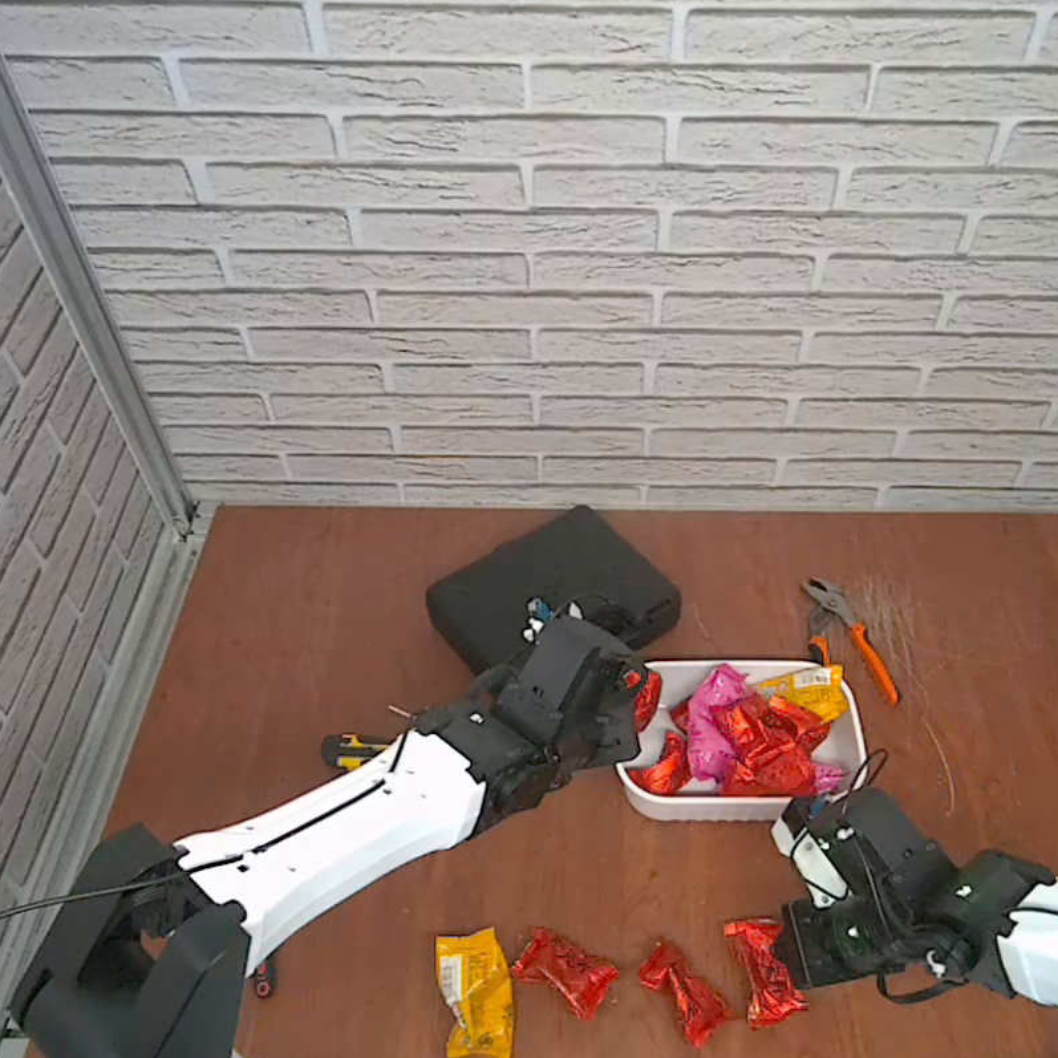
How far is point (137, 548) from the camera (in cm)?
118.2
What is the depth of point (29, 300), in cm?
94.3
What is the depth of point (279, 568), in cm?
117.7
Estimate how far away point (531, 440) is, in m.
1.18
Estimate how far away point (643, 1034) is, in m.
0.84
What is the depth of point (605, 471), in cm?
123.0
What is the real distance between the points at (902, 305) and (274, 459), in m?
0.77
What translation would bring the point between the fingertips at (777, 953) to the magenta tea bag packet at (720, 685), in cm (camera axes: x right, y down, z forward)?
-3.2, -22.6, 13.3
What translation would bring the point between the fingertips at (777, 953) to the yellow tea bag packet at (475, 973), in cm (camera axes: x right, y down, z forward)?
-26.2, 0.4, -3.6
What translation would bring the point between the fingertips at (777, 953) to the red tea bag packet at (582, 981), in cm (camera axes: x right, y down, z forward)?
-17.2, 1.6, -2.2
